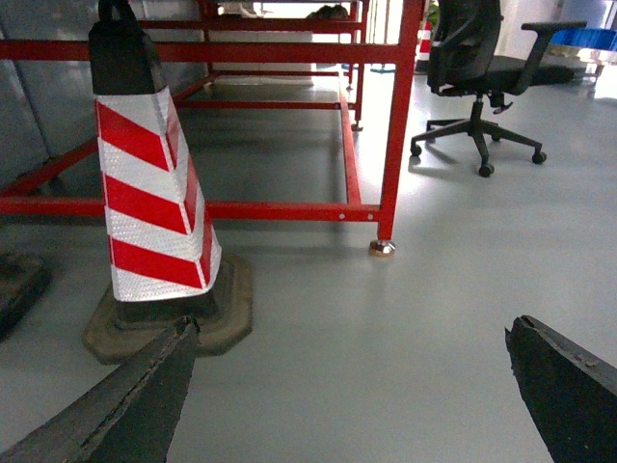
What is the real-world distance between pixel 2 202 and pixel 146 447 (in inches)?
54.39

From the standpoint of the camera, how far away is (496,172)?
69.39 inches

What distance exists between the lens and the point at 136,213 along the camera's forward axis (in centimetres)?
74.8

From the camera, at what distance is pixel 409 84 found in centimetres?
90.5

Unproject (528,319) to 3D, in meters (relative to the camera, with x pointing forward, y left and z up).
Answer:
(0.094, -0.052, -0.020)

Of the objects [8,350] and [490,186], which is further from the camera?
[490,186]

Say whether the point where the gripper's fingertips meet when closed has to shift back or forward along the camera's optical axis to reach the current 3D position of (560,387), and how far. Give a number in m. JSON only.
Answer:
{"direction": "back", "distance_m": 0.022}

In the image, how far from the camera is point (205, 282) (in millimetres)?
835

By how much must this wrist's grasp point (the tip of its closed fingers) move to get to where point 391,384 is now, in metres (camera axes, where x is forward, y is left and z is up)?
(0.671, -0.143, -0.268)

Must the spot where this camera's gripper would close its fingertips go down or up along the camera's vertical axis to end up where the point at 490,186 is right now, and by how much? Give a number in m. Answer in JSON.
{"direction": "up", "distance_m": 0.246}

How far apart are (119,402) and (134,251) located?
0.781m

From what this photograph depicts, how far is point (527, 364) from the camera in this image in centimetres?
8.9

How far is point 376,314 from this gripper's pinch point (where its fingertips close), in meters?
0.867

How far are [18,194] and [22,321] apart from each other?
53.7 centimetres

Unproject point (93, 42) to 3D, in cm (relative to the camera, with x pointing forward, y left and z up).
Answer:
(63.5, 36.8, 32.7)

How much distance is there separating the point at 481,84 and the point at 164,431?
1848 millimetres

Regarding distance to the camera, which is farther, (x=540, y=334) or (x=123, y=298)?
(x=123, y=298)

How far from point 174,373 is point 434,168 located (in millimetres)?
1835

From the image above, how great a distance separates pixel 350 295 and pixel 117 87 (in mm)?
685

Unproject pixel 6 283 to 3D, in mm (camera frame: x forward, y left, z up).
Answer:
(927, 750, -105)

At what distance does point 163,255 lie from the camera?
0.790m

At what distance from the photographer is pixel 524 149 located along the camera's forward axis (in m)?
2.047

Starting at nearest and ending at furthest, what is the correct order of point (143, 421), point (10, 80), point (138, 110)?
point (143, 421) → point (138, 110) → point (10, 80)

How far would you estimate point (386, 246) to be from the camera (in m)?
1.156

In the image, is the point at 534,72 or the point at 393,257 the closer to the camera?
the point at 393,257

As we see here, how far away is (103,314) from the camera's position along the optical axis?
0.886 metres

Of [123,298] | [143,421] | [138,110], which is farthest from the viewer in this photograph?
[123,298]
